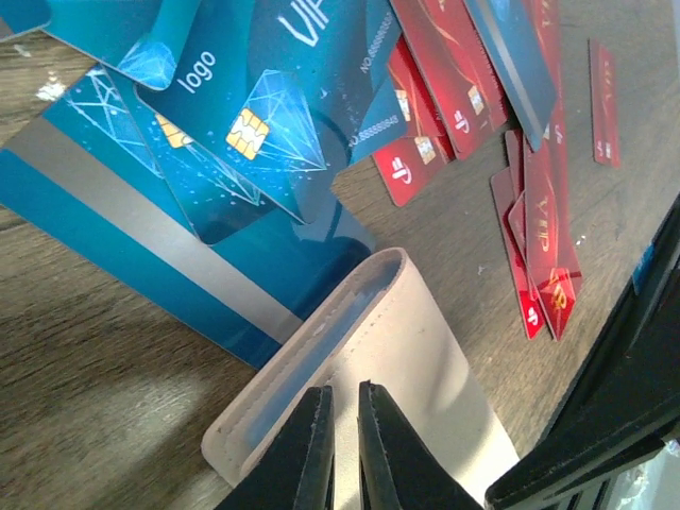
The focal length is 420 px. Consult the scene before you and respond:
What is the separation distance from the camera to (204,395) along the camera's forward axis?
9.8 centimetres

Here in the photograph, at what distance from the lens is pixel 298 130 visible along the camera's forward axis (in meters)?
0.11

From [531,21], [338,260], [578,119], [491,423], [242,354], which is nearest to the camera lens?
[242,354]

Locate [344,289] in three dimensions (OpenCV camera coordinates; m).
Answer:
(0.000, 0.009, 0.123)

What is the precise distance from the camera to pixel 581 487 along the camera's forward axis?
11.6cm

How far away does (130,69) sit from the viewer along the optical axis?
8.6 cm

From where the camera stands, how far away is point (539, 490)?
0.10m

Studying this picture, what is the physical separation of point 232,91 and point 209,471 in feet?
0.30

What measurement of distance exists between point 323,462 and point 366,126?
0.10 m

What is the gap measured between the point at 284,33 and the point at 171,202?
0.06 metres

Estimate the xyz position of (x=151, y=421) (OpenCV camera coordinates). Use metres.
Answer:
(-0.042, 0.035, 0.090)

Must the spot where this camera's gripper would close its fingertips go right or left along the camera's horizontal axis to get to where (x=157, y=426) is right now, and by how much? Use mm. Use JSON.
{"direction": "left", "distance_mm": 41}

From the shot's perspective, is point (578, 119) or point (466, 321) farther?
point (578, 119)

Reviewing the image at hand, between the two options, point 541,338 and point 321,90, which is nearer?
point 321,90

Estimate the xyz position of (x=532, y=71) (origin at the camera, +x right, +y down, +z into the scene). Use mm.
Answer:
(98, -97, 213)

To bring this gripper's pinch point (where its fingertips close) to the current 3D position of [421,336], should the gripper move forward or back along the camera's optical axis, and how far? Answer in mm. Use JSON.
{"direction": "forward", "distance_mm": 24}

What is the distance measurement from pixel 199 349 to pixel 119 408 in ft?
0.07

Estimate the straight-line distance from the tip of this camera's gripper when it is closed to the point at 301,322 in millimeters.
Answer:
30

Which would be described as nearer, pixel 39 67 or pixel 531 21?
pixel 39 67

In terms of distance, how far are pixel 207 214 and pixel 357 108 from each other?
60 millimetres

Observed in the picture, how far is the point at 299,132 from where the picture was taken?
0.376 feet

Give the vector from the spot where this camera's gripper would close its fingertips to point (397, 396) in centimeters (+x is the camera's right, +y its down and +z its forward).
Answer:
(1.4, 0.3, 1.9)

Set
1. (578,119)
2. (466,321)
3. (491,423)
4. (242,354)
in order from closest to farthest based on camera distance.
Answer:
(242,354)
(491,423)
(466,321)
(578,119)

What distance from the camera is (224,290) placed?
10.1cm

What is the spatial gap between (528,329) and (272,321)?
0.15 meters

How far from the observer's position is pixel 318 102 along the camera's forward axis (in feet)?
0.39

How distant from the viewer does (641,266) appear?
35.5cm
